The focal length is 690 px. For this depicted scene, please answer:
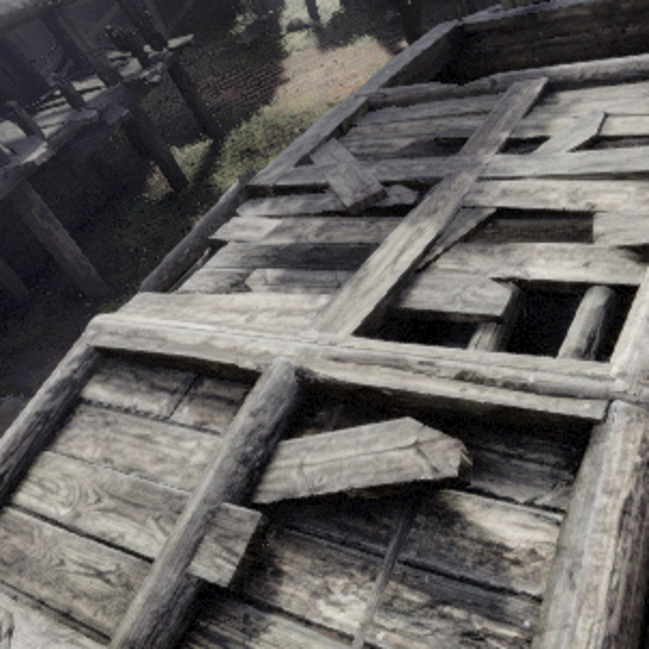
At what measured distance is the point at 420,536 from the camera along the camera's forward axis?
362 cm

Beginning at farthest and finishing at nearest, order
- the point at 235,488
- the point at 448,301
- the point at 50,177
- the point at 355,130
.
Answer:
the point at 50,177, the point at 355,130, the point at 448,301, the point at 235,488

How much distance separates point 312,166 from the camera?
7.33 metres

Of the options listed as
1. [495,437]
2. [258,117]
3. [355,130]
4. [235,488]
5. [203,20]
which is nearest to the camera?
[495,437]

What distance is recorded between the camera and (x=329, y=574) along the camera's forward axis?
12.3ft

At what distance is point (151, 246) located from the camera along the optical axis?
48.9 feet

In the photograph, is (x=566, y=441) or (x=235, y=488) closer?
(x=566, y=441)

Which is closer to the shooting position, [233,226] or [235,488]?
[235,488]

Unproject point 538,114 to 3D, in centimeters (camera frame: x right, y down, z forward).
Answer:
(210, -207, 638)

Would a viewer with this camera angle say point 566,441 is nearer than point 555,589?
No

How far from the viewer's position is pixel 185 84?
17951 millimetres

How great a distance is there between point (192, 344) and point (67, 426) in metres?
1.22

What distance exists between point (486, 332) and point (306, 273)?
1.90m

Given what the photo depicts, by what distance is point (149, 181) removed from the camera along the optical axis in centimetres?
1789

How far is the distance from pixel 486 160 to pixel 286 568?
12.4 ft

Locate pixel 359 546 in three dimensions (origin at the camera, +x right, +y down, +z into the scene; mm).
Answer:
(210, 1157, 3769)

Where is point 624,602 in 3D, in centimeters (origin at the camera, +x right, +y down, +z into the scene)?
(126, 116, 283)

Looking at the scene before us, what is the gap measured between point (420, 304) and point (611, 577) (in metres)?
2.34

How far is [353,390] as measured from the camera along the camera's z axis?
4.27 meters

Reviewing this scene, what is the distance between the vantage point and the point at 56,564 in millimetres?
4816

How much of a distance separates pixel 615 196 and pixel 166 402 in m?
3.64

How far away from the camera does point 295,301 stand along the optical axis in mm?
5319

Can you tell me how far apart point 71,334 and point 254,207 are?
22.6ft
